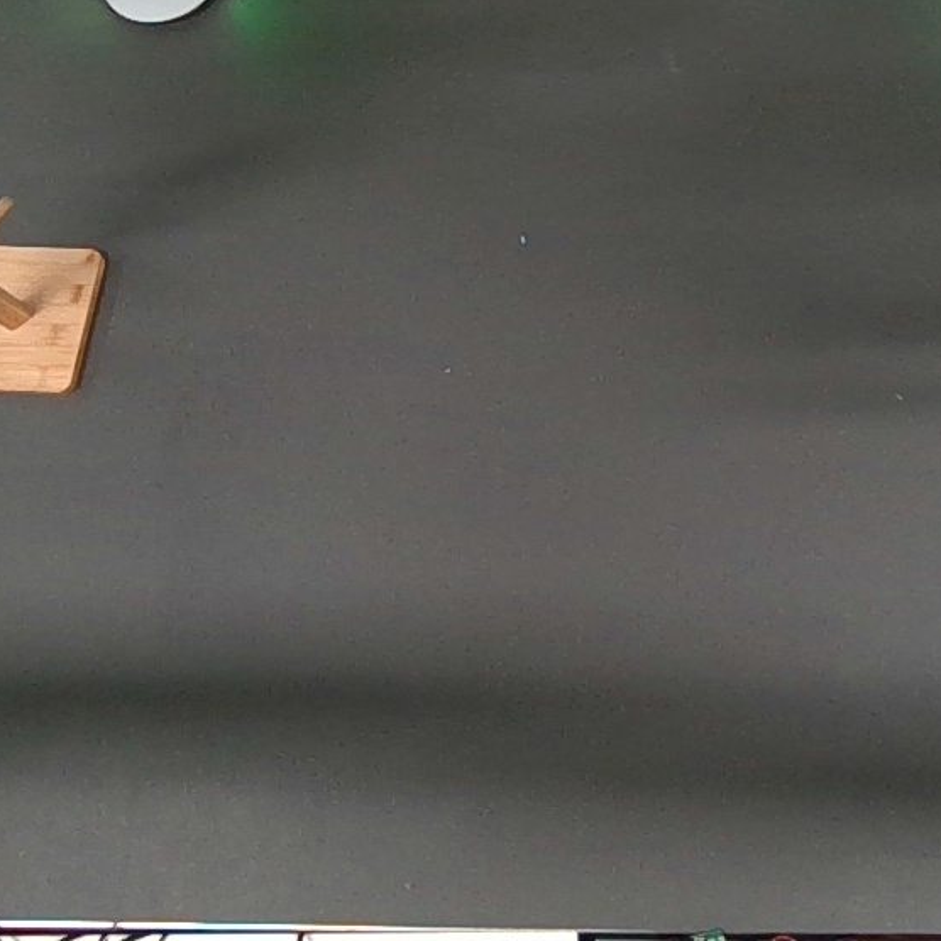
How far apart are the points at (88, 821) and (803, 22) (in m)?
1.06
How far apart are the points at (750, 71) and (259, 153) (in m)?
0.54
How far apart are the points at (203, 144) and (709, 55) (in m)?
0.56
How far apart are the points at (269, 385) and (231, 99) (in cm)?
34.2
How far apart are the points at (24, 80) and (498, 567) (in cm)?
77.9
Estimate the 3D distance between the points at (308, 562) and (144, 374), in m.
0.26
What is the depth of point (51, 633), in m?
1.02
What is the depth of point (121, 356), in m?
1.12
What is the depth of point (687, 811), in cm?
95.6
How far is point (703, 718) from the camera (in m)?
0.98
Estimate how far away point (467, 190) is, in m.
1.18
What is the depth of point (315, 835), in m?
0.96
